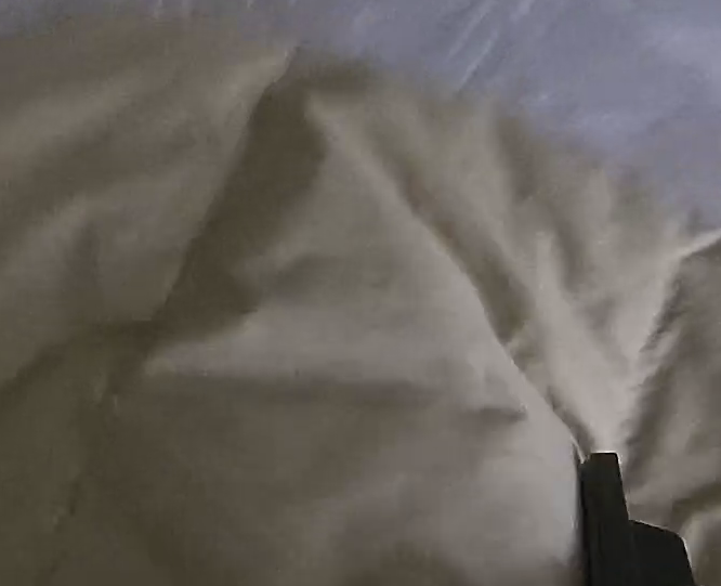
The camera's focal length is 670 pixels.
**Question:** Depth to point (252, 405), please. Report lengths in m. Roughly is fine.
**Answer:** The camera is 0.11 m from point (252, 405).

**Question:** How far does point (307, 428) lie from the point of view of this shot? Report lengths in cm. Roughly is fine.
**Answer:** 11 cm or so.

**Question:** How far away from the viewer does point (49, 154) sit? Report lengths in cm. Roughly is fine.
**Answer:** Looks like 13 cm.

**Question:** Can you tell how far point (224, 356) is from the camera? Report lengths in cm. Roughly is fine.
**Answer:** It's 12 cm away.

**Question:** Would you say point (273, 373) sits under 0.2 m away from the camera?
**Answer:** Yes

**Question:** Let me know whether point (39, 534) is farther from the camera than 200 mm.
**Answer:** No

